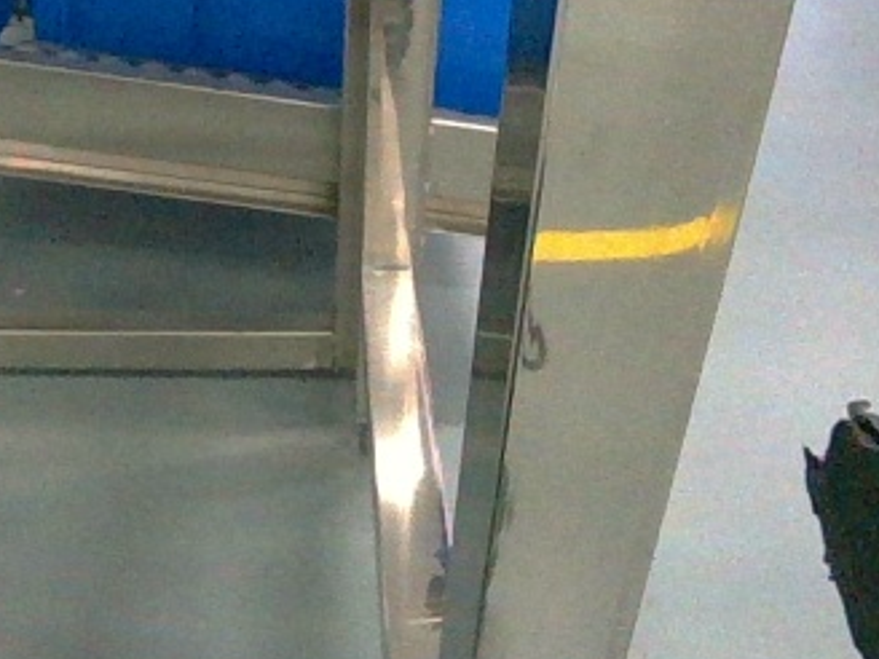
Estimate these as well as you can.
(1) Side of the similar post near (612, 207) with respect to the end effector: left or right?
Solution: Should be right.
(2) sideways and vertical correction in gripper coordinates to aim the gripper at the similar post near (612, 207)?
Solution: You'd move 0.051 meters right and 0.031 meters down.
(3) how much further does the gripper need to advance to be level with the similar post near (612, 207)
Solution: Close to 0.098 meters.
